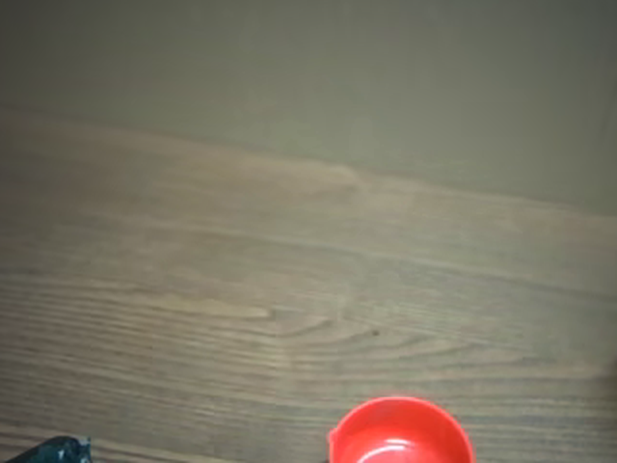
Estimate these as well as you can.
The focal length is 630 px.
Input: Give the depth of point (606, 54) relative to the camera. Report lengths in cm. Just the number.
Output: 52.3
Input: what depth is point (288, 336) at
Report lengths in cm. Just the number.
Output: 38.2
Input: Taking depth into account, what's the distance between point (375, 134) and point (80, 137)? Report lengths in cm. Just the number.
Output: 27.0
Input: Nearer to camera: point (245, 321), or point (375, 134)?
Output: point (245, 321)
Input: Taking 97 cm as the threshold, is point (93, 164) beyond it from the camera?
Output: no
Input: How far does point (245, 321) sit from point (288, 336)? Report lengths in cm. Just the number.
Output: 2.9
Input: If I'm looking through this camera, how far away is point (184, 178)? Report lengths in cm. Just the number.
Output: 55.8
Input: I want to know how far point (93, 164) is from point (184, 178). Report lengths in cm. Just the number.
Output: 7.6
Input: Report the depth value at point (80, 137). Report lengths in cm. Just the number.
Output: 61.0
